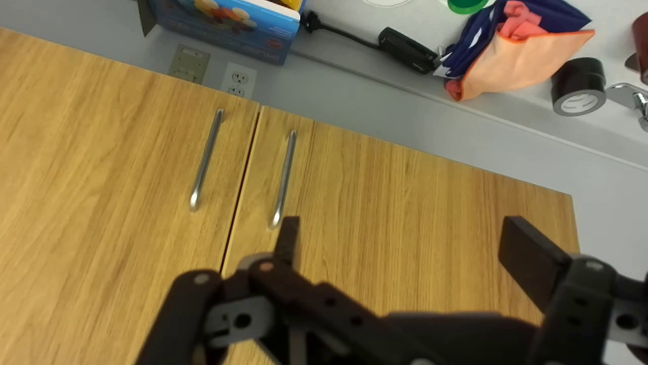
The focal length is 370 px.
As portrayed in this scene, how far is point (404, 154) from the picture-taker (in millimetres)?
461

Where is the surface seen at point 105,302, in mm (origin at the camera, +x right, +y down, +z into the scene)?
(-186, 101, 314)

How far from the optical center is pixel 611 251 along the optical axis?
3.422ft

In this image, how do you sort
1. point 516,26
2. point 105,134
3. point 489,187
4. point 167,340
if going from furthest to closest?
point 516,26 → point 489,187 → point 105,134 → point 167,340

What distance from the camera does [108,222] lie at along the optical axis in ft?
1.10

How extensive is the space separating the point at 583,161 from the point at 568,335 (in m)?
1.25

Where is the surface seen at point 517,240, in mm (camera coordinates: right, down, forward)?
(75, 22, 145)

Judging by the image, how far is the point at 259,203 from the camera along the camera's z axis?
15.08 inches

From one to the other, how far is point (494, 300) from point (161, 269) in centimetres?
36.1

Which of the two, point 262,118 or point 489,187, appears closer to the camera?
point 262,118

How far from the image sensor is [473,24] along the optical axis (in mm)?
844

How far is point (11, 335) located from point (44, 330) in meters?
0.02

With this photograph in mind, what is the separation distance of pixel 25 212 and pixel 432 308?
0.40 metres

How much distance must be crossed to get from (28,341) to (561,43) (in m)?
1.04

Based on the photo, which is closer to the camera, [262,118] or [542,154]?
[262,118]

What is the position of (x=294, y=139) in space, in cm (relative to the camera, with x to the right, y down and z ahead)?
(-3.4, -4.7, 40.0)

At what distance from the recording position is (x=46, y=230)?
1.041 feet

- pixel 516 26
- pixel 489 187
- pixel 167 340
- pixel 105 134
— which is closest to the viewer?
pixel 167 340

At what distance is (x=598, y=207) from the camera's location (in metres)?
1.07

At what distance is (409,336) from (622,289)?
7.6cm

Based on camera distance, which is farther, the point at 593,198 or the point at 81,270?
the point at 593,198

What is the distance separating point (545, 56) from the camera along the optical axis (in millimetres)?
876

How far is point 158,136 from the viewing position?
37.4cm
